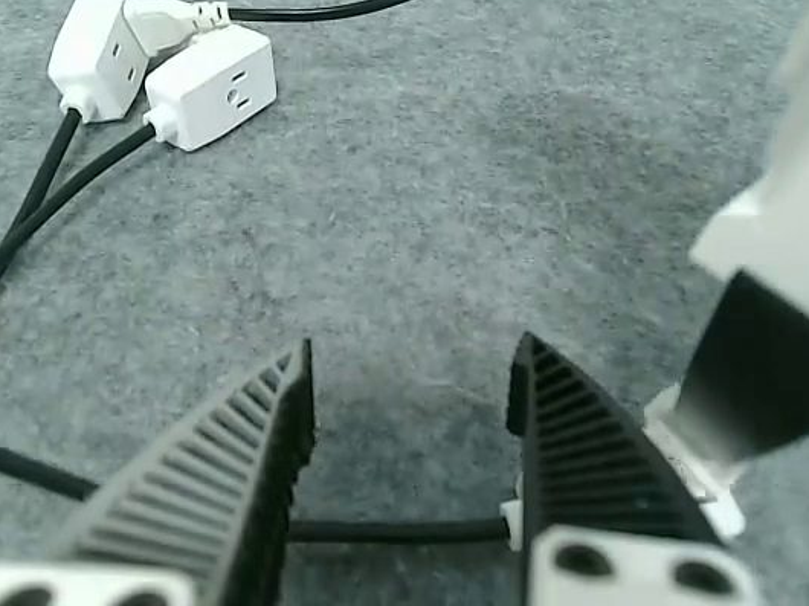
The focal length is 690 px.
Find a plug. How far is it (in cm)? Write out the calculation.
Pixel: (212, 86)
Opposite edges: (185, 49), (237, 126)
Apparent size = √((237 - 185)² + (126 - 49)²) = 93 px
Actual size ≈ 3.4 cm
Distance from the camera = focal length · actual size / apparent size = 690 · 3.4 / 93 = 25.2 cm
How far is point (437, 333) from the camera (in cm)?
22.0
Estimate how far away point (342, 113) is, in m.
0.29
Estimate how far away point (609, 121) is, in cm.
30.5
